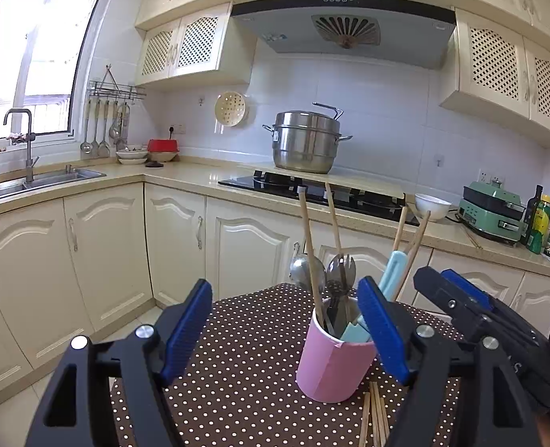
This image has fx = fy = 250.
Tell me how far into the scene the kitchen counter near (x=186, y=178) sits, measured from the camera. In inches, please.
About 40.0 inches.
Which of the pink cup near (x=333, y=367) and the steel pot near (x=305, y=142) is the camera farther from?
It's the steel pot.
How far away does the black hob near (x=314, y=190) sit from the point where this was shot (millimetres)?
The black hob near (x=314, y=190) sits about 892 millimetres away.
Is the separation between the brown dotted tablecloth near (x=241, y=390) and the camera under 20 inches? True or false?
true
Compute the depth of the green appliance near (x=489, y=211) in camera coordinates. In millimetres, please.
It's roughly 636 millimetres from the lens.
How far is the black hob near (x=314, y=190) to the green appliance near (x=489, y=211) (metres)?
Straight line: 0.682 metres.
